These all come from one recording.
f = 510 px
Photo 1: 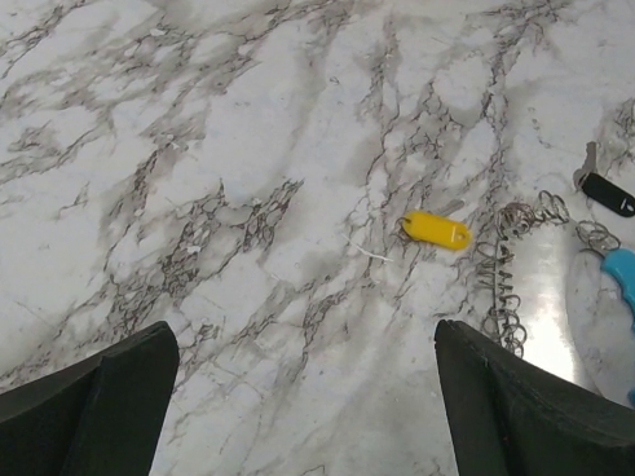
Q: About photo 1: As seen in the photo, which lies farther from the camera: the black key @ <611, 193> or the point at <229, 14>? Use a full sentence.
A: Between the black key @ <611, 193> and the point at <229, 14>, the greater distance from the camera belongs to the point at <229, 14>.
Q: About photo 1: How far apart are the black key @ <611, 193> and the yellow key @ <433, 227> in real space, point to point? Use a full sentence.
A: The distance of the black key @ <611, 193> from the yellow key @ <433, 227> is about 5.9 inches.
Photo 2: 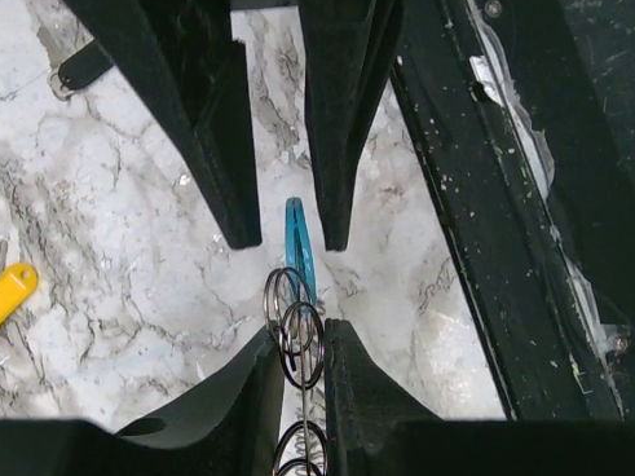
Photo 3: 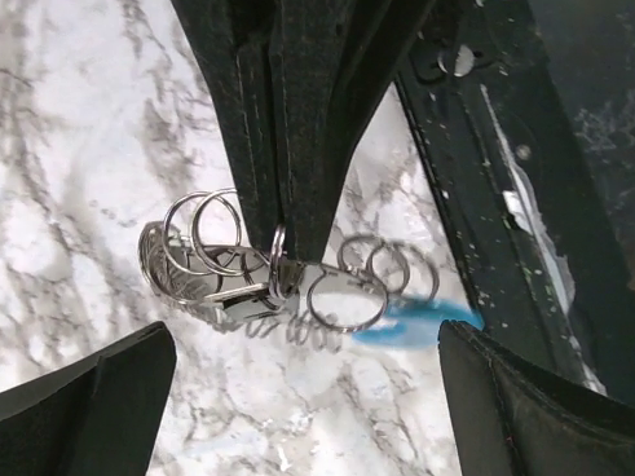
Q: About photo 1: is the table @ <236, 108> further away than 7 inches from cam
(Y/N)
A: Y
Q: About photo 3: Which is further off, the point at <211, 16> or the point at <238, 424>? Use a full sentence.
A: Of the two, the point at <211, 16> and the point at <238, 424>, the farther is the point at <238, 424>.
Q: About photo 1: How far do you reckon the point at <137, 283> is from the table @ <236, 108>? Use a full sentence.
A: A straight line from the point at <137, 283> to the table @ <236, 108> would be 6.2 inches long.
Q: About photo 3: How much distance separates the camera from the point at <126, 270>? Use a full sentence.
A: Measured from the camera, the point at <126, 270> is 16.5 inches away.
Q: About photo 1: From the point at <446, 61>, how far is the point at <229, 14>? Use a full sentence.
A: The point at <446, 61> and the point at <229, 14> sit about 7.5 inches from each other.
